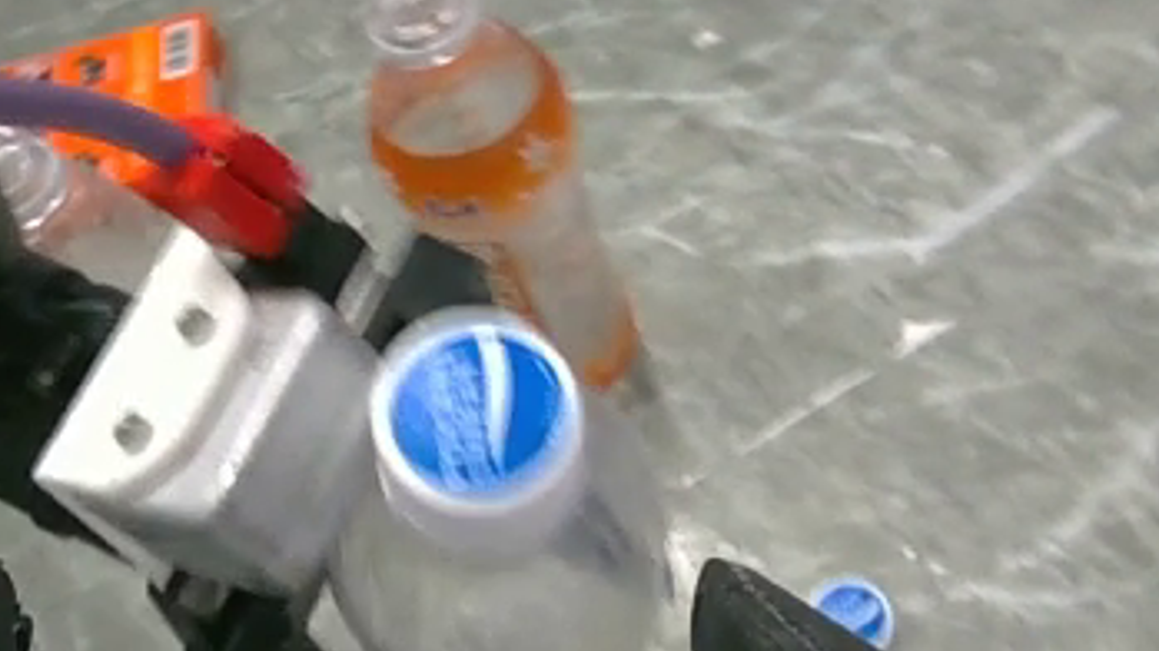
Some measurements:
Operator: Which is nearer to the camera, would you say: the orange bottle @ x=473, y=107 or the white cap @ x=479, y=406? Answer in a sentence.
Robot: Of the white cap @ x=479, y=406 and the orange bottle @ x=473, y=107, the one nearer the lens is the white cap.
Operator: How broad is the white cap @ x=479, y=406? No need to be exact. Answer in a sentence.
Robot: In reality, the white cap @ x=479, y=406 is 3 cm wide.
